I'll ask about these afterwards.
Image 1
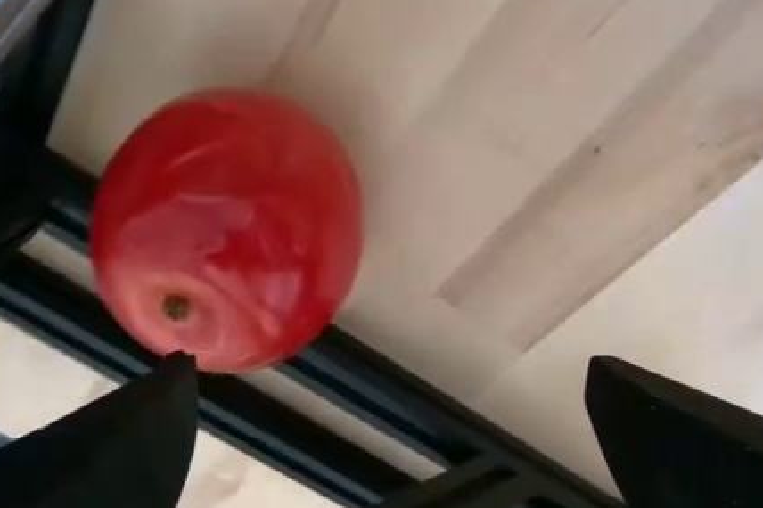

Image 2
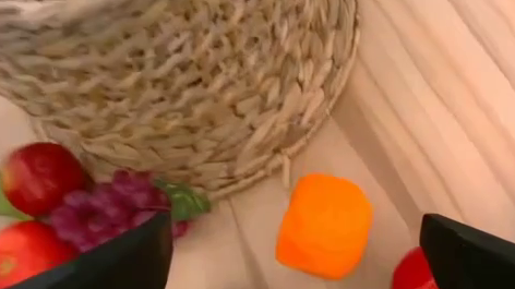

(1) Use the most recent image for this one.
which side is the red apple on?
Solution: left
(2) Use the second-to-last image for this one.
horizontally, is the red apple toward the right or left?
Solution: left
